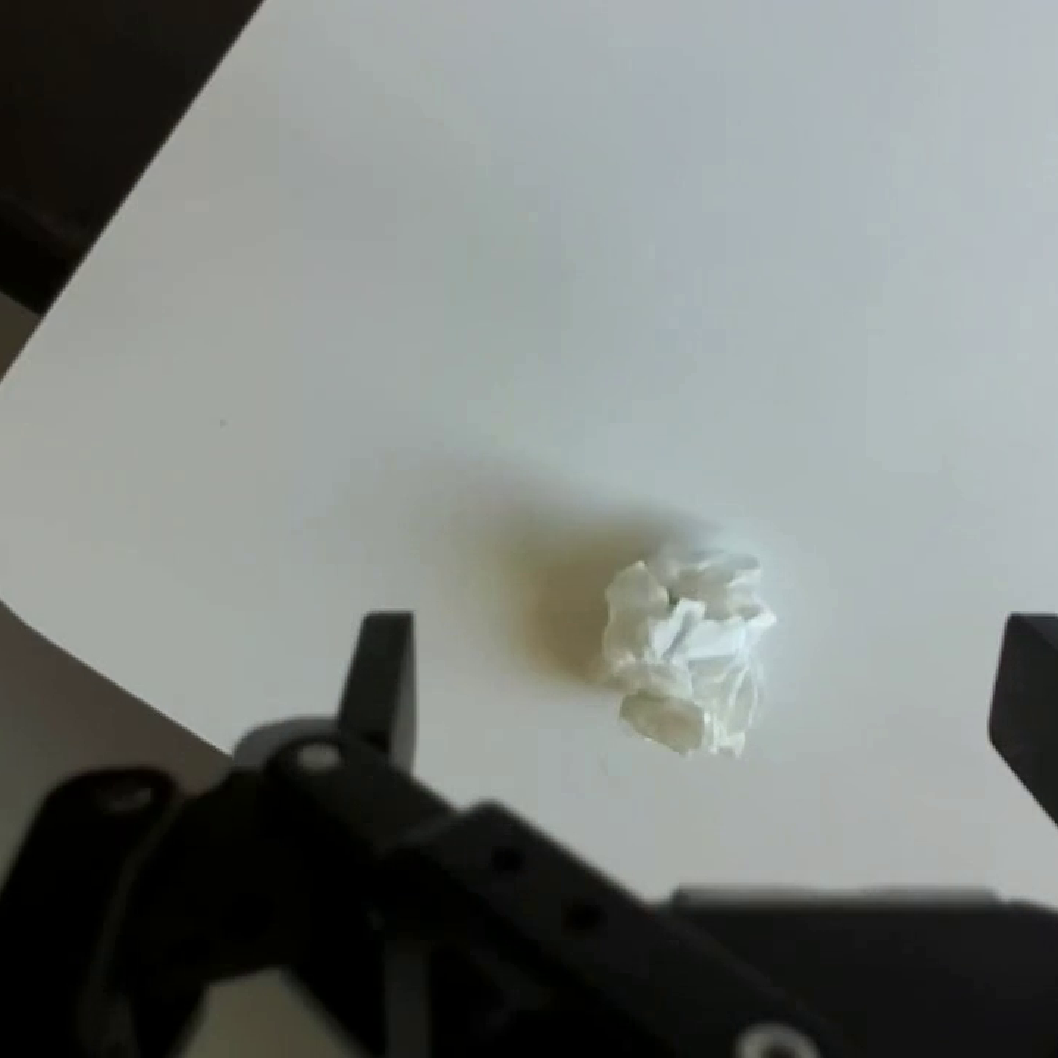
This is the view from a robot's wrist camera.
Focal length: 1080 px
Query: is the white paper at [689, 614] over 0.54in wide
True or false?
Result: True.
